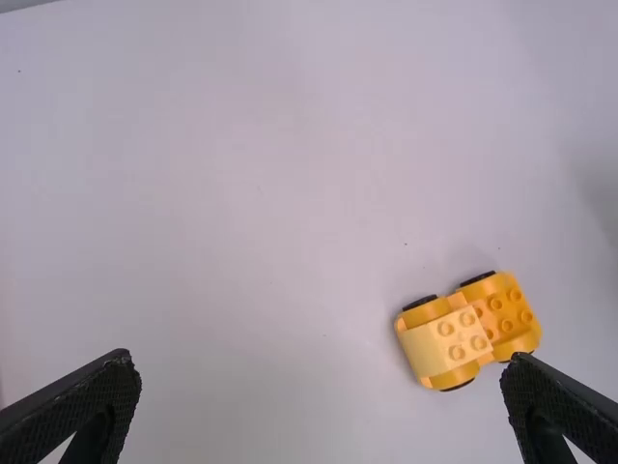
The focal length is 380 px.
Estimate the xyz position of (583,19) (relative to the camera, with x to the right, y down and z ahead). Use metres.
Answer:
(0.260, -0.211, 0.365)

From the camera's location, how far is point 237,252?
0.288 m

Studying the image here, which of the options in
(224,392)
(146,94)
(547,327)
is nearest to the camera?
(224,392)

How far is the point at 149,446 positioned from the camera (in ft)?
0.819

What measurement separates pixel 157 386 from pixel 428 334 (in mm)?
187

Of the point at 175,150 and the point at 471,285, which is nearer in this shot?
the point at 471,285

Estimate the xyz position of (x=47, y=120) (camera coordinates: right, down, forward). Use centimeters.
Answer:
(-22.5, -9.6, 31.1)

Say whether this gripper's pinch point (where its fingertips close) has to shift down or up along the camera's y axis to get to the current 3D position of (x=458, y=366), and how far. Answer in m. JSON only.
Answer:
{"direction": "down", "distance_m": 0.049}

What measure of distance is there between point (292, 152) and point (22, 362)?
9.75 inches

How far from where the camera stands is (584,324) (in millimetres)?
284

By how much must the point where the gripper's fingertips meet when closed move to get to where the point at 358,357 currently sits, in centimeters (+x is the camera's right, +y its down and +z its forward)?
(2.9, 5.3, 17.6)

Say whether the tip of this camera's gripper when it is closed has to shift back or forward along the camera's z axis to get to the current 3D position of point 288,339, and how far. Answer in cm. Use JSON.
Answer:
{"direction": "forward", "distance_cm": 17.7}

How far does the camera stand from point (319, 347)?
0.891 ft

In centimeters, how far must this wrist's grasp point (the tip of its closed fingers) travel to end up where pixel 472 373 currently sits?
18.5

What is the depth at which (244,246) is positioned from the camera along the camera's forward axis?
0.289m

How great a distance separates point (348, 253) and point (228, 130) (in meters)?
0.143

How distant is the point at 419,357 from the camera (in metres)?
0.245

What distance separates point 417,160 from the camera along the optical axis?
1.034ft

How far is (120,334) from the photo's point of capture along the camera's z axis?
268 millimetres

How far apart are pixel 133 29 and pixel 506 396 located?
39.8 cm

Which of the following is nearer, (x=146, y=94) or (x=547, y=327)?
(x=547, y=327)

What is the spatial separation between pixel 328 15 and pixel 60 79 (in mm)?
246

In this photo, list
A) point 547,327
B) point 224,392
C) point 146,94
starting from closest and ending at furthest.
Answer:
1. point 224,392
2. point 547,327
3. point 146,94

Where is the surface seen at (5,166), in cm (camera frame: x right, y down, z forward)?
(-24.9, -5.5, 29.8)

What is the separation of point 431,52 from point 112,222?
31.3cm

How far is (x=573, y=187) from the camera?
315 mm

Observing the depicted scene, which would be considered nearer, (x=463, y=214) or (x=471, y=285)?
(x=471, y=285)
